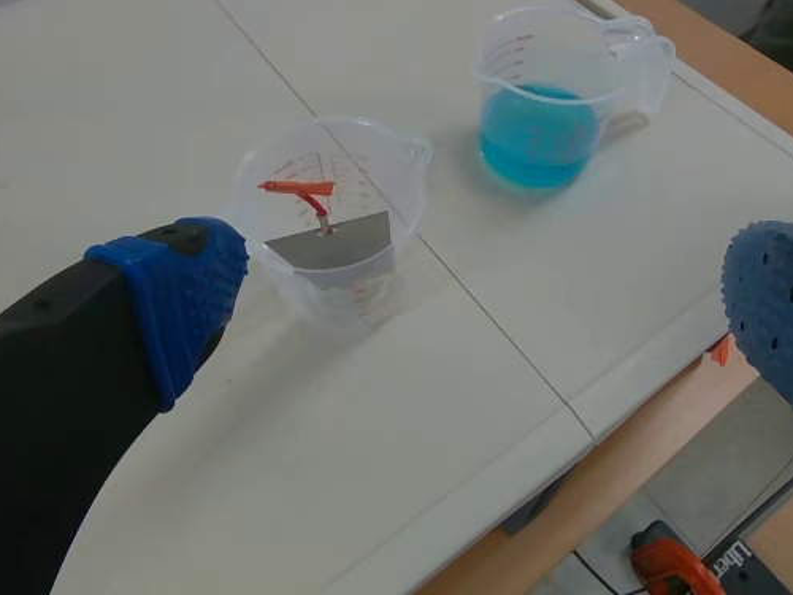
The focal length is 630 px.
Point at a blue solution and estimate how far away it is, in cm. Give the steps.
Location: (536, 142)
Endpoints: (483, 125), (593, 147)
Size in pixels = √((593 - 483)² + (147 - 125)²) = 112 px
True size ≈ 7.1 cm
Depth = focal length × true size / size in pixels = 630 × 7.1 / 112 = 39.9 cm
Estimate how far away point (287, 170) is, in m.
0.339
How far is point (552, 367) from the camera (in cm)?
33.6
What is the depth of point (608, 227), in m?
0.394
